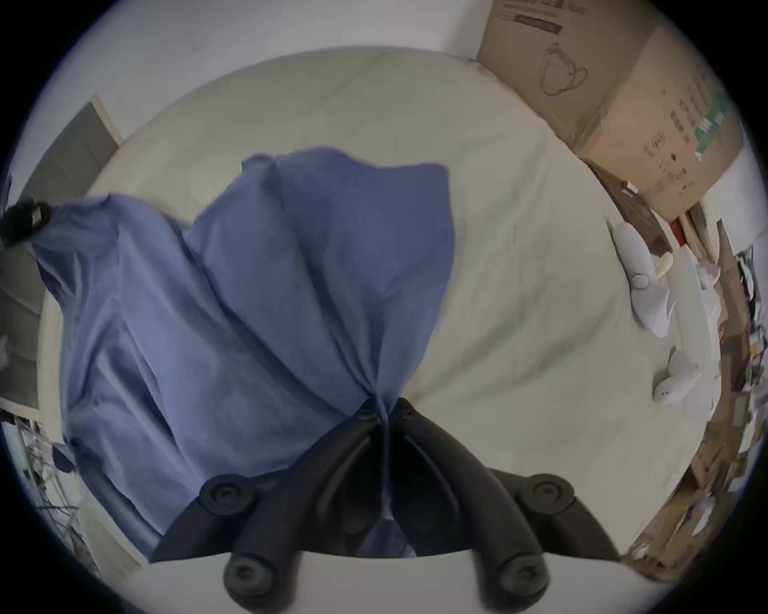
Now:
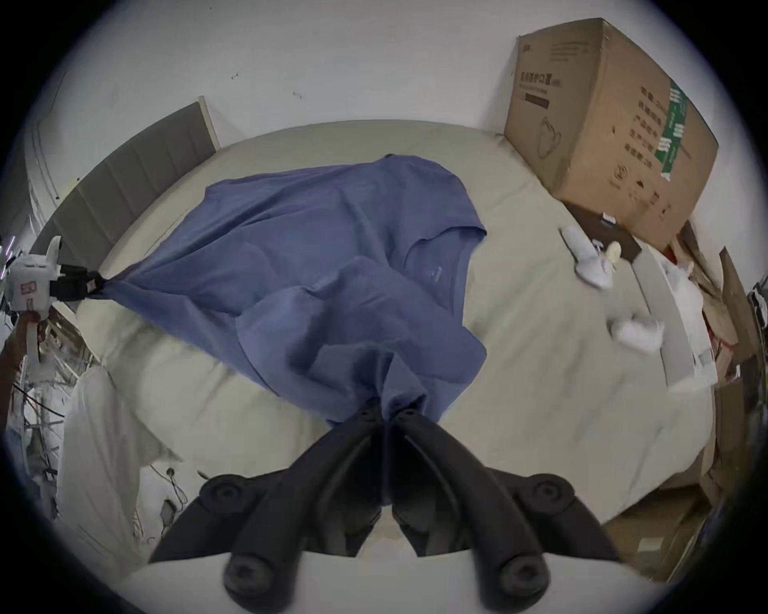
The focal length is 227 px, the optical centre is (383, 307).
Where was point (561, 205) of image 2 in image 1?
[590, 172]
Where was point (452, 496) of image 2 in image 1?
on the gripper
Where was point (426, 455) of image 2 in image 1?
on the gripper
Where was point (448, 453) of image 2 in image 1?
on the gripper
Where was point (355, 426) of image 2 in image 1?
on the gripper
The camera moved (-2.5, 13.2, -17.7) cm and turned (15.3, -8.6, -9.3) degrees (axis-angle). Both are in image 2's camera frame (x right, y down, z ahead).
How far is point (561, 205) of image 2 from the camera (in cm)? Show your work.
Match in image 1: (590, 172)
Lens distortion: too large to triangulate
Estimated depth ~ 37.2 cm
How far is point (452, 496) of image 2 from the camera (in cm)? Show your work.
Match in image 1: it moves with the camera, so can't triangulate
Estimated depth ~ 4.7 cm
